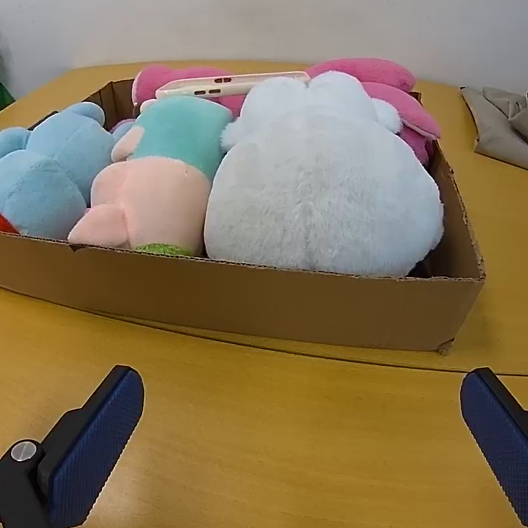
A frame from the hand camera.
If I want to set a napkin beside the blue plush at (39, 176) on the side facing the magenta plush at (383, 76), which side of the blue plush at (39, 176) is that in the image, left or right? Right.
To tow the white plush at (320, 195) over to the blue plush at (39, 176), which way should the robot drag it, right or left? Left.
If the wrist turned the camera toward the magenta plush at (383, 76), would it be turning left or right? Right.
If an editor dragged the two together until they overlapped, respecting occlusion by depth, which of the magenta plush at (383, 76) or the white plush at (320, 195) would stay fully visible? The white plush.
